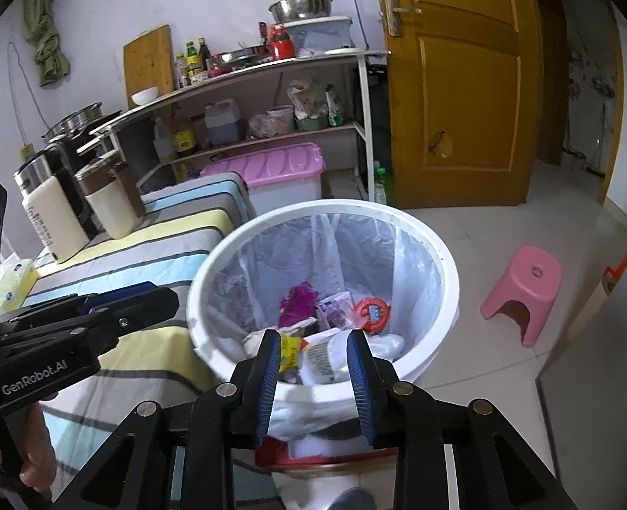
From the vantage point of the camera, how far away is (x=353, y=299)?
0.35m

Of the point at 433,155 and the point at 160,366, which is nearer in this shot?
the point at 160,366

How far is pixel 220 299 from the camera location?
10.28 inches

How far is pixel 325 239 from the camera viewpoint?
34.4 cm

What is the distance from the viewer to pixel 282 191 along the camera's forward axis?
94.9 cm

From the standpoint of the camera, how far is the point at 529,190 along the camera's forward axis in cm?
132.3

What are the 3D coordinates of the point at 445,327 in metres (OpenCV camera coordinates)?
(0.093, 0.049, 0.168)

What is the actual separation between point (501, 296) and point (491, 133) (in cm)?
79.7

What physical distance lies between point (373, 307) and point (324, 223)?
123 millimetres

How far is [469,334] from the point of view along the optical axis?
686mm

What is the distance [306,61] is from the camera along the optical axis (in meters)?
0.76

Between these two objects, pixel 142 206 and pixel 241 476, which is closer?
pixel 241 476

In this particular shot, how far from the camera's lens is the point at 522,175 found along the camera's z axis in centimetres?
106.0

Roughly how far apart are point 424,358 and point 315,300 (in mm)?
186

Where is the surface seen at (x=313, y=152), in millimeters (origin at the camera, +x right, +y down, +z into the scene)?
(0, -428, 1065)

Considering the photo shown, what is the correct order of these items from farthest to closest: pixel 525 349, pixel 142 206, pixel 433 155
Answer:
pixel 433 155 > pixel 525 349 > pixel 142 206

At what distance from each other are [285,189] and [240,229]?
2.210 ft

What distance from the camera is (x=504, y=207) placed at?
1192 millimetres

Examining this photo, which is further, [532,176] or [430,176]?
[532,176]

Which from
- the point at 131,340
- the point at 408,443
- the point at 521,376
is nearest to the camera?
the point at 408,443

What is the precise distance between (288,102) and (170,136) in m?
0.61

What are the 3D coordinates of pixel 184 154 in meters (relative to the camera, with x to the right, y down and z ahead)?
(-0.639, -0.508, 1.167)

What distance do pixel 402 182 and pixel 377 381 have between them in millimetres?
1185
